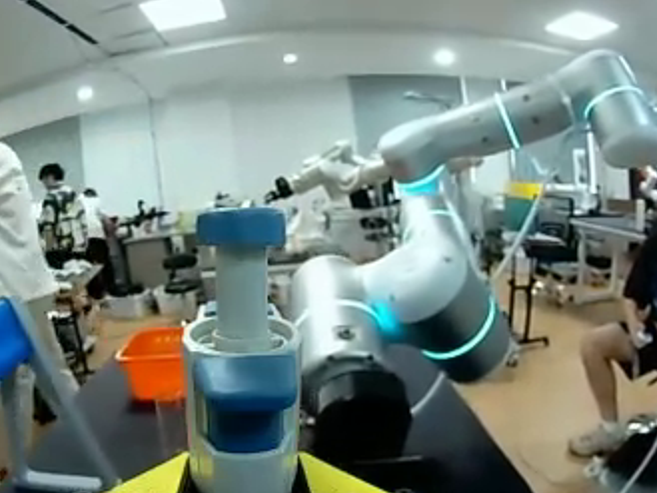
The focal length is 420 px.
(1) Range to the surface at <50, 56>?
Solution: Approximately 296cm.
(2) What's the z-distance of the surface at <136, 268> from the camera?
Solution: I'd say 402cm.
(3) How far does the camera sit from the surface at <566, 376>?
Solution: About 216cm.
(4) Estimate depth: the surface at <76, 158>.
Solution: The surface at <76, 158> sits about 502cm away.
